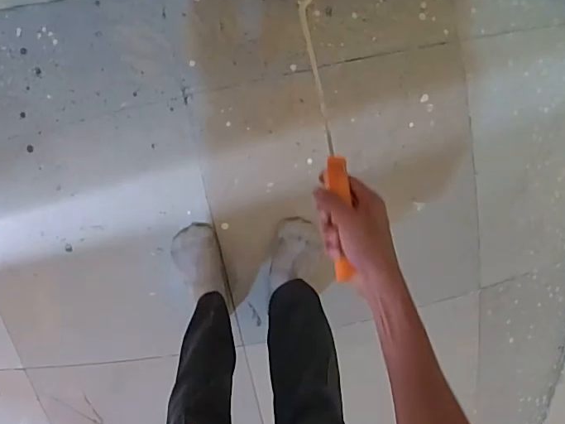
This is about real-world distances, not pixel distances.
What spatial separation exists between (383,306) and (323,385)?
1.120 ft

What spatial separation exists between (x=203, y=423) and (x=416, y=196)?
2.187 feet

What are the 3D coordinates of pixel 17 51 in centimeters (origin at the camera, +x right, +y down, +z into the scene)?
(-56.7, -34.2, 94.9)

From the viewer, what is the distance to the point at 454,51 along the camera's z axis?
40.79 inches

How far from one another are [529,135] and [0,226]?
4.192ft

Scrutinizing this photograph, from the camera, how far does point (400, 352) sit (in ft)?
1.57

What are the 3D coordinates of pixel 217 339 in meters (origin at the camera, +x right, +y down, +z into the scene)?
(-0.122, 0.250, 0.972)

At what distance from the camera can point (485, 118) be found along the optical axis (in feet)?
3.58

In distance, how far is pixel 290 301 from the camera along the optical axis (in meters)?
1.02

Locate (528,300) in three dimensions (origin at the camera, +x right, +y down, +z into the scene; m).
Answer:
(0.676, 0.250, 1.260)

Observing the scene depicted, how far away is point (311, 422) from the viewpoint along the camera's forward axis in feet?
2.34

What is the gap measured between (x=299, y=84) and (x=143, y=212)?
1.420ft

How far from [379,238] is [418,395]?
0.551 ft

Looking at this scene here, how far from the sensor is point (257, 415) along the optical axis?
0.91 meters

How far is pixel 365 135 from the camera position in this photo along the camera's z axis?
1.07 meters

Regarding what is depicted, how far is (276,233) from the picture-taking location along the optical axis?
110.6 cm

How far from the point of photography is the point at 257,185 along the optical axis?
1074mm
